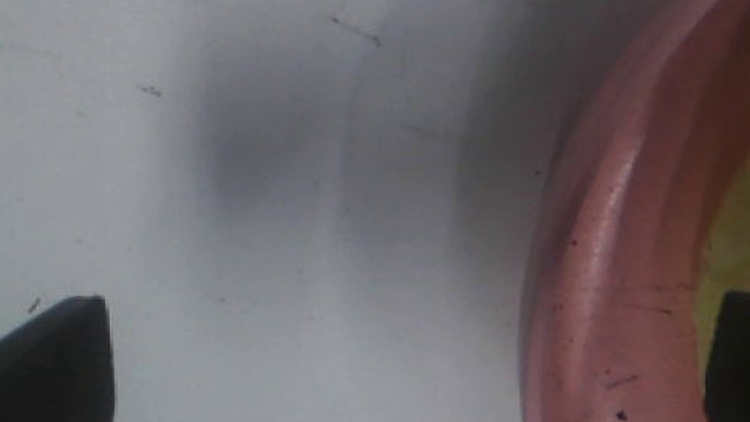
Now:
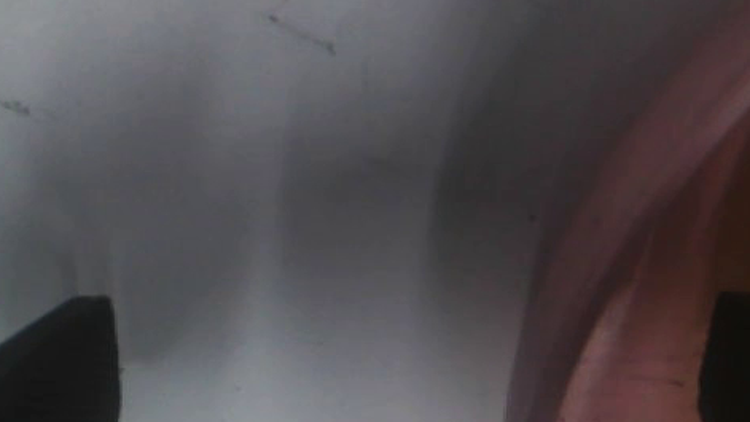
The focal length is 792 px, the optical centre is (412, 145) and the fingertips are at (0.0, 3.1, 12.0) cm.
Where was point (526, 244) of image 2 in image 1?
[532, 190]
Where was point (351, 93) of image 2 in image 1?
[392, 74]
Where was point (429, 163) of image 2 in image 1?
[454, 130]
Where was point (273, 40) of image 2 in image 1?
[334, 36]
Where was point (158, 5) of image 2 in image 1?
[253, 13]
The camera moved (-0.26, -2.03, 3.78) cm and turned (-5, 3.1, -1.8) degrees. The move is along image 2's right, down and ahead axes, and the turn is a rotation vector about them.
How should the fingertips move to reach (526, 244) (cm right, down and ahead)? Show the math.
Same point in image 1: (532, 190)
Lens distortion: small
With the camera's turn undone = (532, 190) rotated by (5, -3.1, 1.8) degrees = (488, 124)
Disparity in y = 124 - 244 = -120 px
Pixels from centre = 124 - 145 = -21 px
Depth = (focal length · move down - pixels from centre · move ahead) / disparity = (792 · (-2.03) - (-21) · 3.78) / (-120) = (-1607.76 - (-79.38)) / (-120) = -1528.38 / (-120) = 12.7 cm
Right of the camera = (x - centre x) · depth / focal length = (526 - 412) · 12.7 / 792 = 1.8 cm
Down from the camera = (y - centre y) · depth / focal length = (244 - 145) · 12.7 / 792 = 1.6 cm
Offset = (right, down, depth) - fingertips = (1.8, 1.6, 12.7) - (0.0, 3.1, 12.0) = (1.8, -1.5, 0.7) cm
Would the fingertips close on that exact spot? maybe
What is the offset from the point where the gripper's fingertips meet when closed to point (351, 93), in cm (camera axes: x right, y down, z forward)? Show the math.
Same point in image 1: (392, 74)
Lens distortion: small
With the camera's turn undone = (392, 74) rotated by (5, -3.1, 1.8) degrees = (352, 2)
Disparity in y = 2 - 93 = -91 px
Pixels from centre = 2 - 145 = -143 px
Depth = (focal length · move down - pixels from centre · move ahead) / disparity = (792 · (-2.03) - (-143) · 3.78) / (-91) = (-1607.76 - (-540.54)) / (-91) = -1067.22 / (-91) = 11.7 cm
Right of the camera = (x - centre x) · depth / focal length = (351 - 412) · 11.7 / 792 = -0.9 cm
Down from the camera = (y - centre y) · depth / focal length = (93 - 145) · 11.7 / 792 = -0.8 cm
Offset = (right, down, depth) - fingertips = (-0.9, -0.8, 11.7) - (0.0, 3.1, 12.0) = (-0.9, -3.9, -0.3) cm
Would the fingertips close on that exact spot? no
